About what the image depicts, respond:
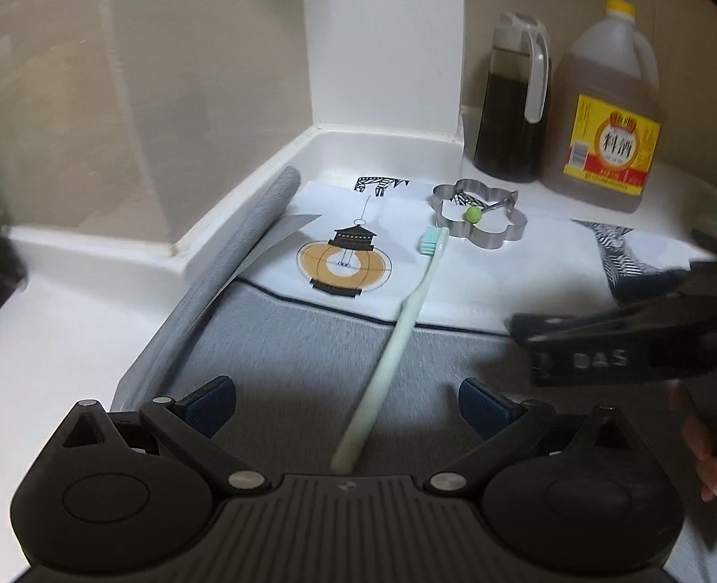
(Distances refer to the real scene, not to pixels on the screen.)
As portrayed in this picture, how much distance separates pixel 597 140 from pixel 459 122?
15.7cm

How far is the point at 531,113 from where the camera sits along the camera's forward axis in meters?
0.277

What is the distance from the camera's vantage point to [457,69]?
25.6 cm

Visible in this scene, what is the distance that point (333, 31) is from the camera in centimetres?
25.2

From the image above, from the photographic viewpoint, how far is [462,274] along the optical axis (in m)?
0.231

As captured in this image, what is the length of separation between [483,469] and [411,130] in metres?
0.317

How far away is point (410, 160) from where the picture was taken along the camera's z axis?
32.2 centimetres

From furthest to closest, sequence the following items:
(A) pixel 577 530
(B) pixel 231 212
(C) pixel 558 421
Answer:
(B) pixel 231 212, (C) pixel 558 421, (A) pixel 577 530

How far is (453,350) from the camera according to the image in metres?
0.186

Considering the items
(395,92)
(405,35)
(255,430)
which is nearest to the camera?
(255,430)

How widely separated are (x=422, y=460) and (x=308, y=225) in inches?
7.48

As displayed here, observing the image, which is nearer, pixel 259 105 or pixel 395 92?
pixel 259 105

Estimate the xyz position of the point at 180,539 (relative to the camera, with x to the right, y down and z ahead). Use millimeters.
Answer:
(-28, 40, 39)

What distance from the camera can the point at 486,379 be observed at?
0.171 m

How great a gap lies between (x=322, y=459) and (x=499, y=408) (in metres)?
0.080

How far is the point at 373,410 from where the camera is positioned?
0.157m

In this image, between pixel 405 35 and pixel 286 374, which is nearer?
pixel 286 374

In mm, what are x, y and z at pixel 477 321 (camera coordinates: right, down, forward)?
(73, 18, 200)

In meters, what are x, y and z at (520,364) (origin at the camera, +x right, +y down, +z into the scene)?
(0.092, 0.041, 0.176)

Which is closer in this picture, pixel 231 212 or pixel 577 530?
pixel 577 530

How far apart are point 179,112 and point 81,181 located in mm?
82

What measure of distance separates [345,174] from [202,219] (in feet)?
0.599

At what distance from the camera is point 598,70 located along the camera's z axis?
231 millimetres
